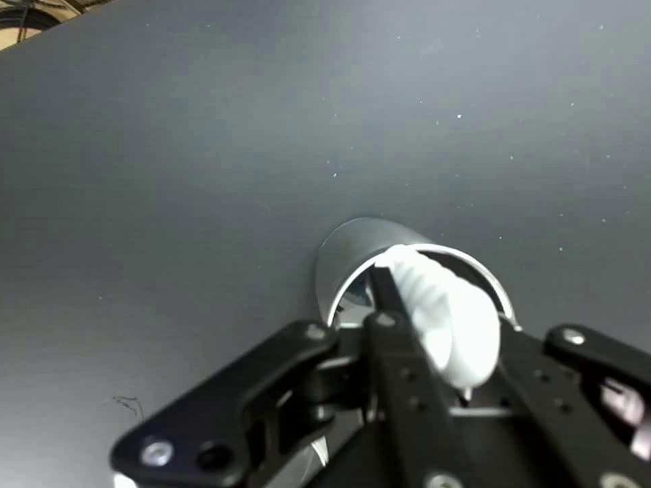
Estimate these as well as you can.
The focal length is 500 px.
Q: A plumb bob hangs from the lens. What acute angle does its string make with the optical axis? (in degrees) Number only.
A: 5
